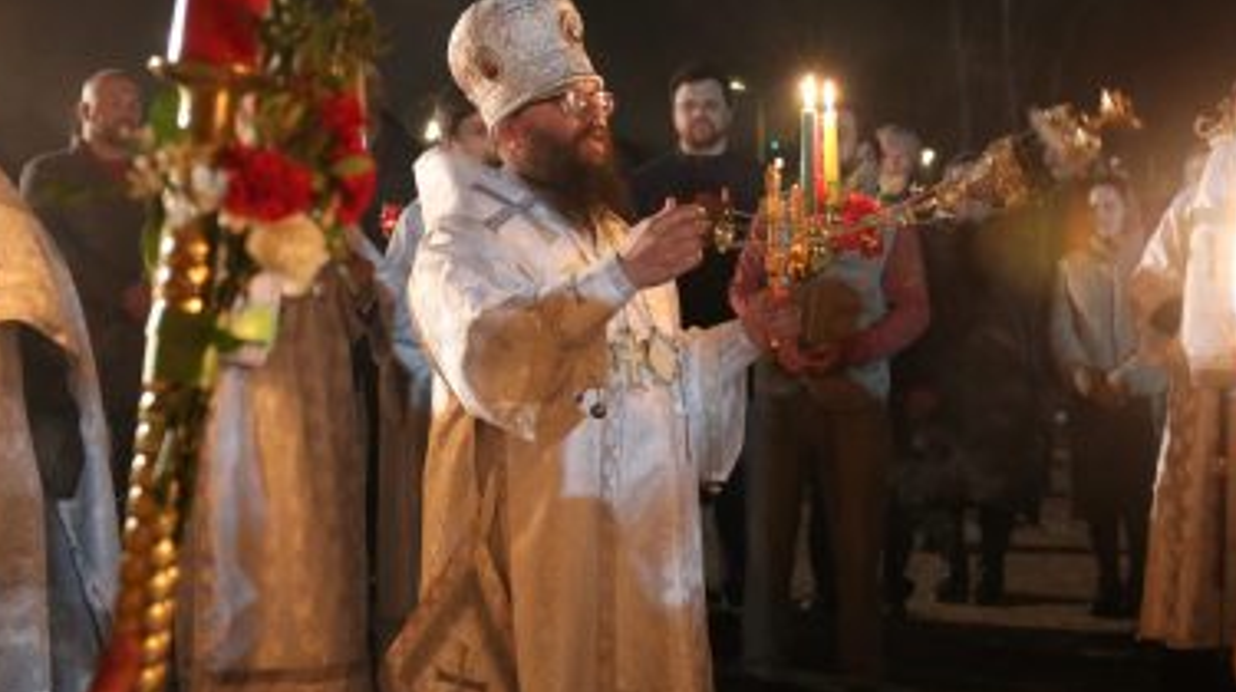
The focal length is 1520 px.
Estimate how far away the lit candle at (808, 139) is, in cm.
419.9
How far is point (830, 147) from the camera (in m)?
4.148
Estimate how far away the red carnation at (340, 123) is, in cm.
191.9
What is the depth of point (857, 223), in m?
4.215
